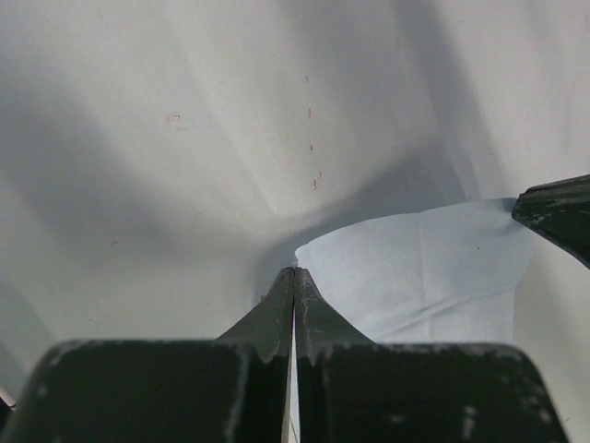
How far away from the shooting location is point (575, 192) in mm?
132

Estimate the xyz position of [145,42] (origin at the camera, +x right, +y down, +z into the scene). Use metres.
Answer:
(-0.056, -0.069, 0.134)

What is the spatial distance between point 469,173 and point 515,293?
0.082 m

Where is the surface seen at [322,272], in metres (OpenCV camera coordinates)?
(0.013, 0.022, 0.170)

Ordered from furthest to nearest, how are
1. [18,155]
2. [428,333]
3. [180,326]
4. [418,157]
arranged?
[428,333] > [418,157] > [180,326] > [18,155]

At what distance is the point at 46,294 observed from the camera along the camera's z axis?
0.138 m

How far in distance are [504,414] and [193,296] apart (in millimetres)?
140

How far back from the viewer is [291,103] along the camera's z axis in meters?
0.154

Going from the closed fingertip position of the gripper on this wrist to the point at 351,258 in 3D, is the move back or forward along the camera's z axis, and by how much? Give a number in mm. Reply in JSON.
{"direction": "forward", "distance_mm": 24}

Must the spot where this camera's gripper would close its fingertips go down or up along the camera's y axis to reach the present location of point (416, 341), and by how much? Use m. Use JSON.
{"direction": "down", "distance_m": 0.045}

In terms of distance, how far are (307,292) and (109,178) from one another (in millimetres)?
89

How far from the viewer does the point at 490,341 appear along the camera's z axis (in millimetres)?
211

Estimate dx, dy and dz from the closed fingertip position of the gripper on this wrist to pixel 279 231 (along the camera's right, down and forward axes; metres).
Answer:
(-0.005, -0.015, 0.013)

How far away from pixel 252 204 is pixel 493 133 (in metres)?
0.134

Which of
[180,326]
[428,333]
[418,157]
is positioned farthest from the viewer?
[428,333]

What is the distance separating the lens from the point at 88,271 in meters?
0.141

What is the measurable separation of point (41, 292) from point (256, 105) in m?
0.112

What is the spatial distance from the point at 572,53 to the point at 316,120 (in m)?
0.155

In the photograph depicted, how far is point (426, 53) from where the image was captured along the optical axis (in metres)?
0.169

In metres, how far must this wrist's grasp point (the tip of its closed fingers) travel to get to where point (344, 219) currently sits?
0.038

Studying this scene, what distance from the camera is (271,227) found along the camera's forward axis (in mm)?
160

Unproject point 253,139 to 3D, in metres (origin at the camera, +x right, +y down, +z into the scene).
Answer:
(-0.018, -0.036, 0.152)

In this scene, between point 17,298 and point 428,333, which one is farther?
point 428,333

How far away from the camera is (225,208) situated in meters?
0.153

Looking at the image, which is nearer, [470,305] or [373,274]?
[373,274]

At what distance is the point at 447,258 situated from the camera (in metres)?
0.189

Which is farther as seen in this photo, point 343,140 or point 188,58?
point 343,140
